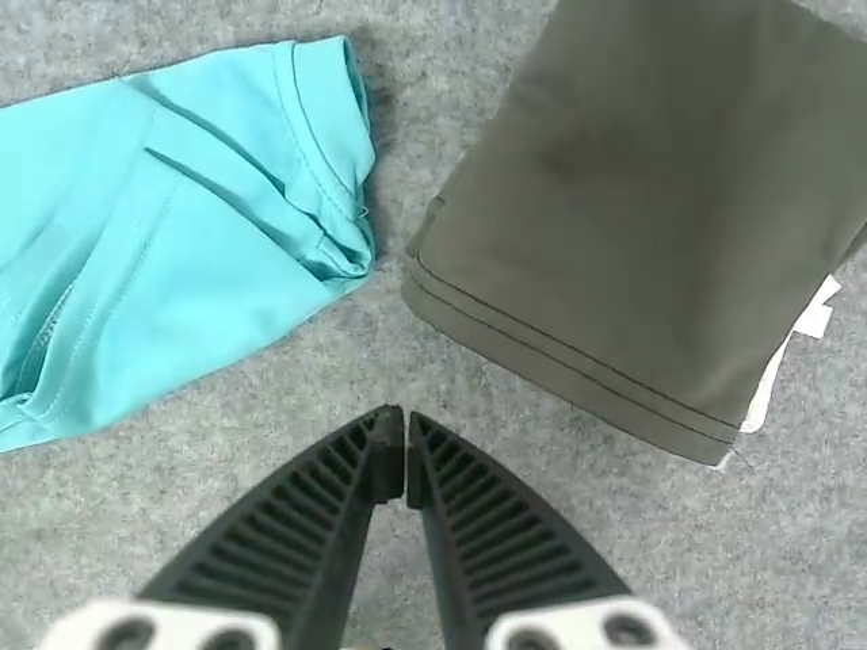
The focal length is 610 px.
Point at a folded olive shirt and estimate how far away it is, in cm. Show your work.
Position in the image: (650, 203)
Edge pixels: (506, 94), (815, 289)
Size in the image = sqrt((815 - 506)**2 + (289 - 94)**2) = 365 px
Physical size ~ 13.5 cm
Distance = focal length * physical size / size in the image = 610 * 13.5 / 365 = 22.6 cm
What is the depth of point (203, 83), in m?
0.238
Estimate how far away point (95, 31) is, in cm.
25.2
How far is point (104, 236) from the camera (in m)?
0.243
